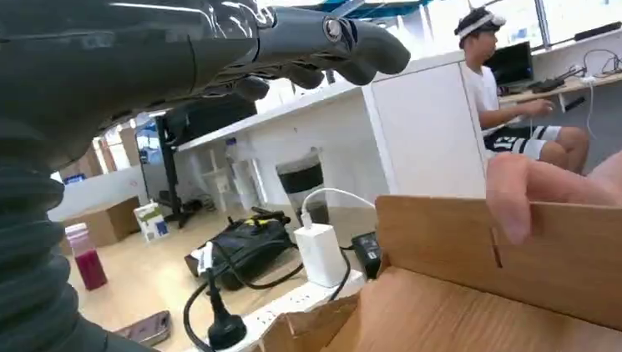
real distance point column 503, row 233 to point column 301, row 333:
14 cm
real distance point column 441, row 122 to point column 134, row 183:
141 cm
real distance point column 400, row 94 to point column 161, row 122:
89 cm
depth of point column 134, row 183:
152 cm
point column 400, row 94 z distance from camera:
42 cm
